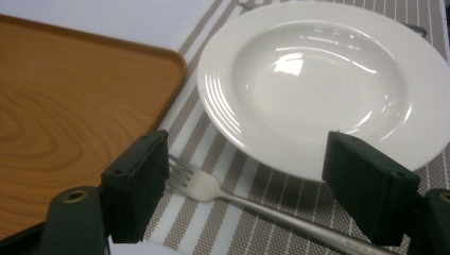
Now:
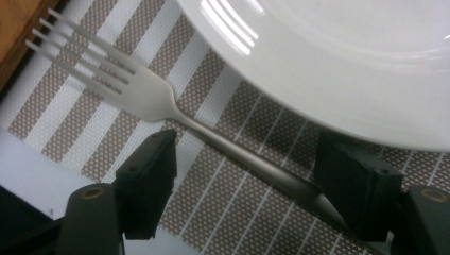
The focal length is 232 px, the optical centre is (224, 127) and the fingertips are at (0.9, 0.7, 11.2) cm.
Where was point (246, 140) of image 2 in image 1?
[268, 204]
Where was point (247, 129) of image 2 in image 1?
[267, 197]
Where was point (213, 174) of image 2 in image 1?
[252, 229]
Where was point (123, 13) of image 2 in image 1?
[181, 142]
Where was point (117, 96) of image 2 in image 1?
[184, 188]
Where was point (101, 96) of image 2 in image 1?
[172, 190]
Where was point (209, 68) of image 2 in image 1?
[237, 164]
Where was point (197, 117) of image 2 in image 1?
[235, 194]
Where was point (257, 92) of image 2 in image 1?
[269, 170]
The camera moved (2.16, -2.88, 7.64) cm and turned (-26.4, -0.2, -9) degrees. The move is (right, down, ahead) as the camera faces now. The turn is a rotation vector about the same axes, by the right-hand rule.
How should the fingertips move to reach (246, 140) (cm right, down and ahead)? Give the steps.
In image 1: (268, 204)
Lens distortion: small
Without the rotation = (268, 204) rotated by (26.4, 0.2, 9) degrees = (263, 100)
Parallax in y = 100 - 140 = -40 px
Pixels from centre = 100 - 127 = -27 px
Depth = (focal length * move down - pixels from centre * move ahead) / parallax = (232 * (-2.88) - (-27) * 7.64) / (-40) = (-668.16 - (-206.28)) / (-40) = -461.88 / (-40) = 11.5 cm
Right of the camera = (x - centre x) * depth / focal length = (246 - 224) * 11.5 / 232 = 1.1 cm
Down from the camera = (y - centre y) * depth / focal length = (140 - 127) * 11.5 / 232 = 0.6 cm
Offset = (right, down, depth) - fingertips = (1.1, 0.6, 11.5) - (0.9, 0.7, 11.2) = (0.2, -0.1, 0.3) cm
Would the fingertips close on that exact spot? yes
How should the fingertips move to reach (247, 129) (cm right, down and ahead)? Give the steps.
In image 1: (267, 197)
Lens distortion: small
Without the rotation = (267, 197) rotated by (26.4, 0.2, 9) degrees = (264, 94)
Parallax in y = 94 - 129 = -35 px
Pixels from centre = 94 - 127 = -33 px
Depth = (focal length * move down - pixels from centre * move ahead) / parallax = (232 * (-2.88) - (-33) * 7.64) / (-35) = (-668.16 - (-252.12)) / (-35) = -416.04 / (-35) = 11.9 cm
Right of the camera = (x - centre x) * depth / focal length = (247 - 224) * 11.9 / 232 = 1.2 cm
Down from the camera = (y - centre y) * depth / focal length = (129 - 127) * 11.9 / 232 = 0.1 cm
Offset = (right, down, depth) - fingertips = (1.2, 0.1, 11.9) - (0.9, 0.7, 11.2) = (0.3, -0.6, 0.7) cm
Would the fingertips close on that exact spot? maybe
